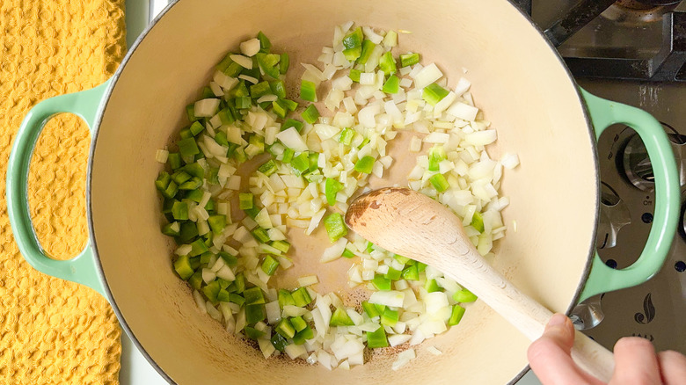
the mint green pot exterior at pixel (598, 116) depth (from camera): 372 mm
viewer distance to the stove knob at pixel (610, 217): 424 mm
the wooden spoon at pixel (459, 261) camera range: 388 mm
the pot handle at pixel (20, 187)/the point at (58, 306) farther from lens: the point at (58, 306)
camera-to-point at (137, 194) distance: 416 mm
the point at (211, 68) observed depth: 444 mm
